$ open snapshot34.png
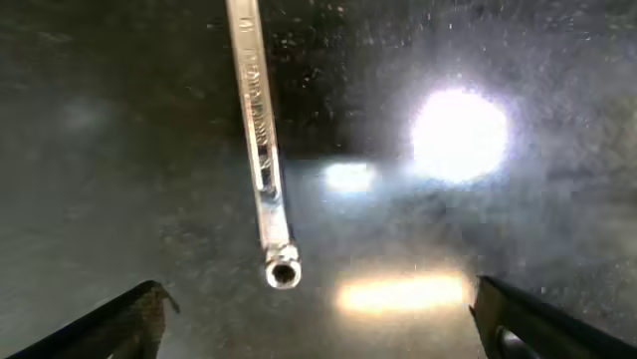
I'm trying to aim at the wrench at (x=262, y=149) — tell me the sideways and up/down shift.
Left by 2.9 centimeters and up by 1.8 centimeters.
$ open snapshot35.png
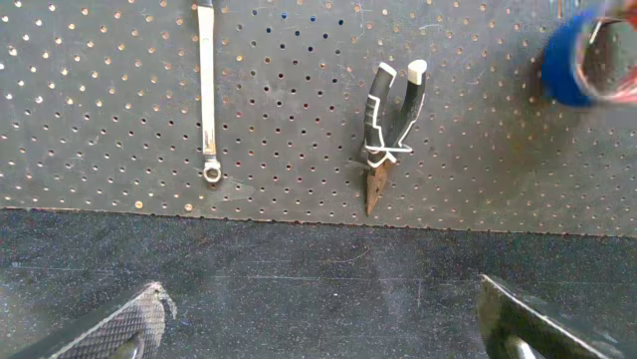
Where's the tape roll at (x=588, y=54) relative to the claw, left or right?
Right.
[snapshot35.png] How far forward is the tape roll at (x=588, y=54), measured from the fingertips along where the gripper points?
About 28.3 centimeters.
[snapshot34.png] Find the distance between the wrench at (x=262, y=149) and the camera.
About 15.7 centimeters.
